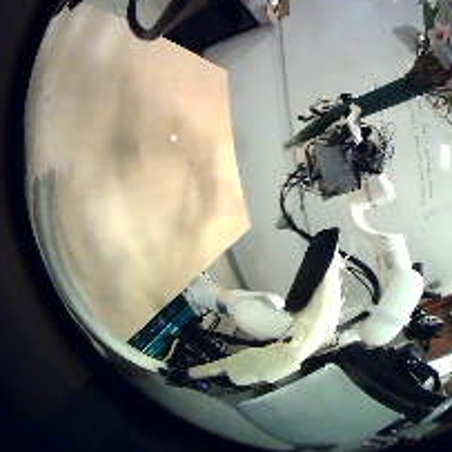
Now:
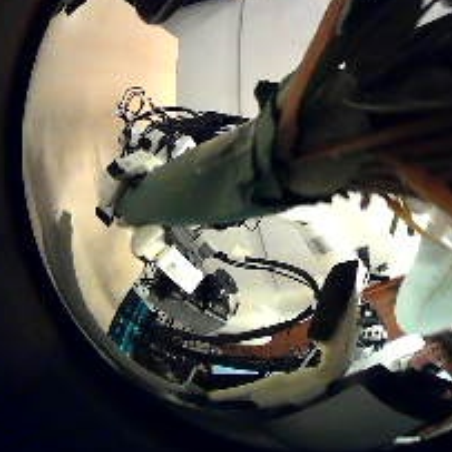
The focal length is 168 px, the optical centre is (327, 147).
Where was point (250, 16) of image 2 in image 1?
[288, 45]
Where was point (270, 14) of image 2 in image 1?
[307, 41]
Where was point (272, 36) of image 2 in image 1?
[312, 62]
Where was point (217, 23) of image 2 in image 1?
[259, 56]
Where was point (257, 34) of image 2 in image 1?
[297, 62]
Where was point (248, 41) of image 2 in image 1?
[290, 69]
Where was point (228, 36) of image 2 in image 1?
[271, 67]
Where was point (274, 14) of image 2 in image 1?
[311, 41]
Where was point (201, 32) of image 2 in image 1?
[245, 65]
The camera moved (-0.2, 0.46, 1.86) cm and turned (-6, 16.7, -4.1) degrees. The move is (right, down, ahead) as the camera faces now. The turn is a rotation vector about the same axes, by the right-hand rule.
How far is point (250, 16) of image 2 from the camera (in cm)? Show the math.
Match in image 1: (288, 45)
Lens distortion: too large to triangulate
Estimated depth ≈ 89.8 cm
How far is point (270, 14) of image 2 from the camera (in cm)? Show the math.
Match in image 1: (307, 41)
Lens distortion: too large to triangulate
Estimated depth ≈ 92.4 cm
